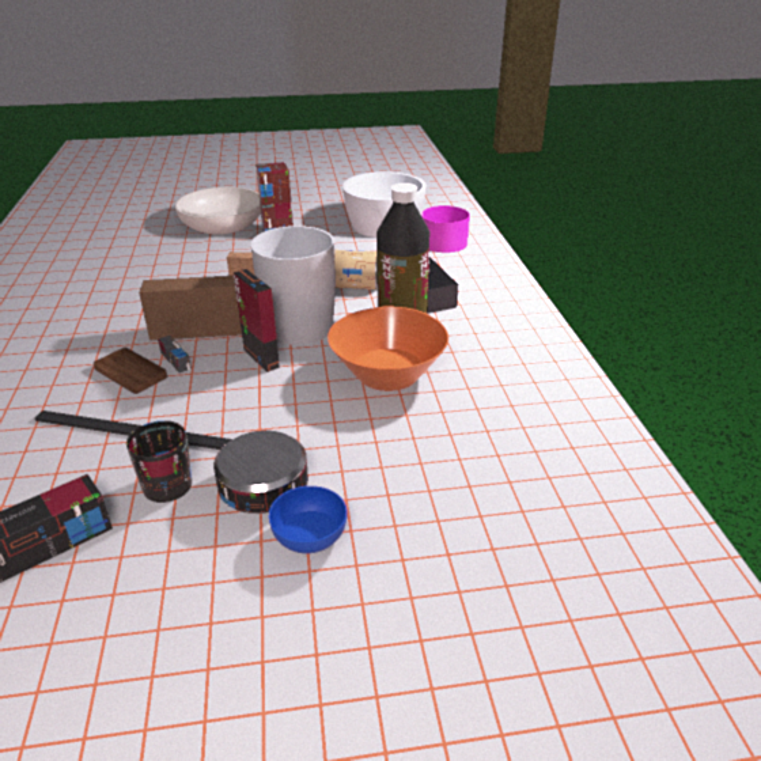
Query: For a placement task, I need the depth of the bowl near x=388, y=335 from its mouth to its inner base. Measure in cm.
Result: 4.2
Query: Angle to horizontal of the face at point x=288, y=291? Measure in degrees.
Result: 88
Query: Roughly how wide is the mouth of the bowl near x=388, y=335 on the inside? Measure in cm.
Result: 13.3
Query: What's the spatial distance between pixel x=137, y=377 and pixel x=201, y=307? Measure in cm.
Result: 11.7
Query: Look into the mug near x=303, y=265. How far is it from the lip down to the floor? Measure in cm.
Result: 11.5
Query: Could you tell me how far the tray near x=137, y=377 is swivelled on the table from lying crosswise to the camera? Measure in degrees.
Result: 39
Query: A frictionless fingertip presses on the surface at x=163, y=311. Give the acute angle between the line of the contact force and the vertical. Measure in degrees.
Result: 90
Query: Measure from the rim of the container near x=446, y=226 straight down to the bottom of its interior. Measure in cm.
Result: 4.6
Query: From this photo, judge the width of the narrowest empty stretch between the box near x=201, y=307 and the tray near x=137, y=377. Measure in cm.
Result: 3.5
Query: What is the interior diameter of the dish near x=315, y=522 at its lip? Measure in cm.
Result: 6.4
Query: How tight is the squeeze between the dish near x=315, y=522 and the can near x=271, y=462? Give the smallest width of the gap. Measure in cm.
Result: 0.4
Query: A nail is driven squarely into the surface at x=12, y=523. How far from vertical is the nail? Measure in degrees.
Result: 1
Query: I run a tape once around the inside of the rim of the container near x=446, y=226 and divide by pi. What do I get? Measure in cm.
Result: 7.4
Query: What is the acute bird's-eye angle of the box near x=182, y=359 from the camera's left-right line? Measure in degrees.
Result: 53
